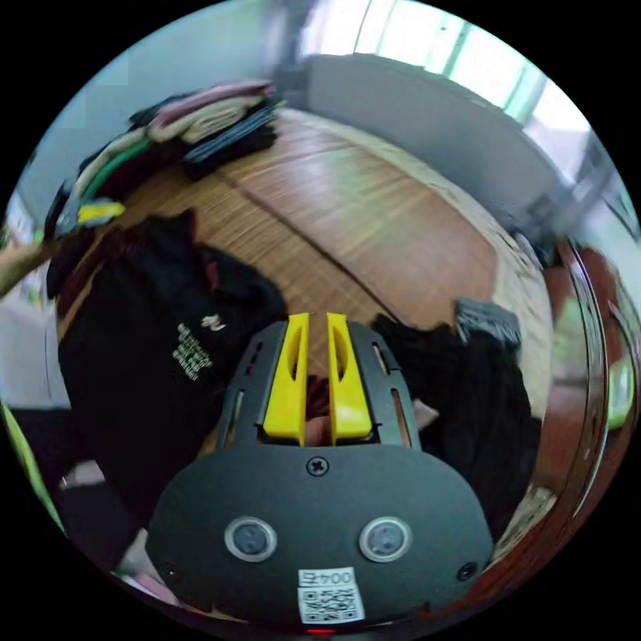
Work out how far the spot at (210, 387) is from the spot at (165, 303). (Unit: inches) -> Roughly 3.9 in in a straight line.
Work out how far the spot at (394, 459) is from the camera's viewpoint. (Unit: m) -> The depth is 0.044 m.
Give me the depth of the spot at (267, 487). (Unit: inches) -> I'd say 1.5 in.
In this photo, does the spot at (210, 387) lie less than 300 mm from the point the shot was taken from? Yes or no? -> yes
